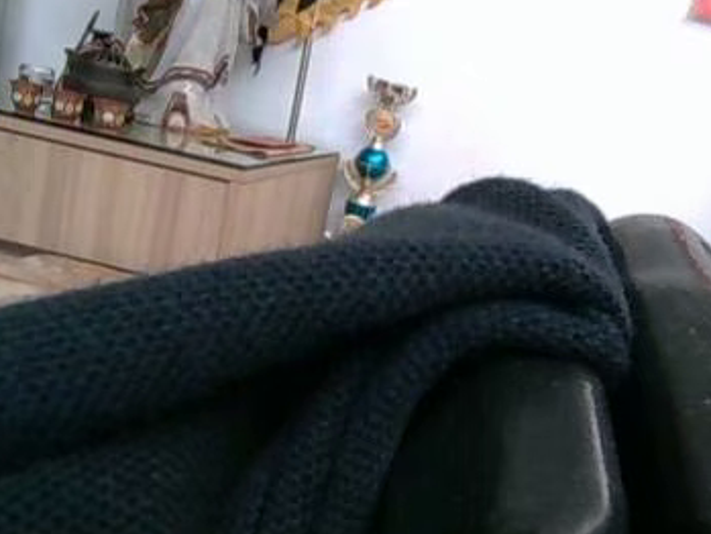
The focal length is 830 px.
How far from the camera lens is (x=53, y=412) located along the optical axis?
0.058 m

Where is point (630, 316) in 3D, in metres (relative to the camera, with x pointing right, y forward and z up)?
(0.024, 0.070, -0.004)

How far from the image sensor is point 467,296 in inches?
2.46

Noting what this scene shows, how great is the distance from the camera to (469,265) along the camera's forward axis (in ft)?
0.204

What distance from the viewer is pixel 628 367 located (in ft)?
0.214

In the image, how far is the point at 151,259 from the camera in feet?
3.492

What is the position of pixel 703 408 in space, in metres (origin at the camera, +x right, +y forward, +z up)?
(0.026, 0.058, -0.010)

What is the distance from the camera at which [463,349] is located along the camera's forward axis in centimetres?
6.1

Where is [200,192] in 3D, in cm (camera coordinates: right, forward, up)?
(-18.7, 104.2, 9.1)

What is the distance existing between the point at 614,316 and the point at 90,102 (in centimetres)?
115.6

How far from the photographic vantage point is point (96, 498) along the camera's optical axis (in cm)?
5.8

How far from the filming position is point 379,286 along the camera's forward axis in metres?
0.061

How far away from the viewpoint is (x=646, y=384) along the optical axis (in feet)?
0.207

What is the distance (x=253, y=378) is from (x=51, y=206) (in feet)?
3.560

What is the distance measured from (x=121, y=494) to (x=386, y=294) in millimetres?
23

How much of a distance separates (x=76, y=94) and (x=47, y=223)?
0.176m
